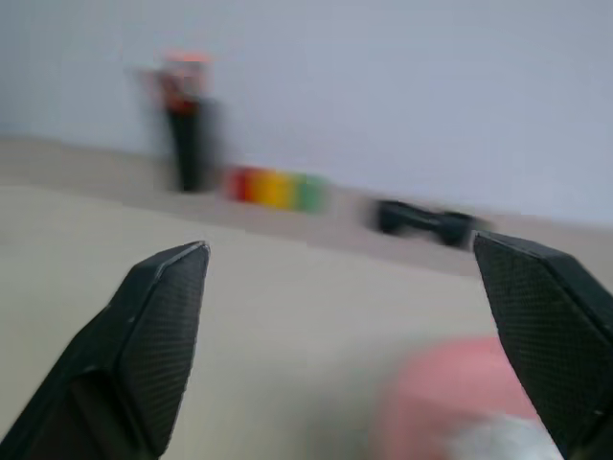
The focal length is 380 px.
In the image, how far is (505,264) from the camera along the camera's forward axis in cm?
8.5

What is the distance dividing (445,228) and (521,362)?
0.369 m

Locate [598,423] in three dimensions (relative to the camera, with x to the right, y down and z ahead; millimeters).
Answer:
(47, 31, 60)

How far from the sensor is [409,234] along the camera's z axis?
434 millimetres

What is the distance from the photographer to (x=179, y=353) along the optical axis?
0.078 m

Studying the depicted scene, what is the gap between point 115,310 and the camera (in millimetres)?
64

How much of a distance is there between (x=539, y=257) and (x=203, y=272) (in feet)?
0.250

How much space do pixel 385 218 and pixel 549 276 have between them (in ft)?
1.249

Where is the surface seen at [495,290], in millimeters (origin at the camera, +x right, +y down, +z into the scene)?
(46, 15, 90)

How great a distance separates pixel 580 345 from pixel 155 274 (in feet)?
0.247

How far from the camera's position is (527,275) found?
77 mm

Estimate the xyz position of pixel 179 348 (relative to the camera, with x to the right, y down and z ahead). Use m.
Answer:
(-0.026, 0.025, 0.078)

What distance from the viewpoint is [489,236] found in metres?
0.094

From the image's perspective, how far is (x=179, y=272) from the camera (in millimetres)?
79

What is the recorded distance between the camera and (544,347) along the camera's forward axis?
7.2 centimetres

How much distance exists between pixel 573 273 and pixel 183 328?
0.077 metres

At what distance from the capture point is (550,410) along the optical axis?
0.233ft

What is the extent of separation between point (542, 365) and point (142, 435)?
7.5 cm
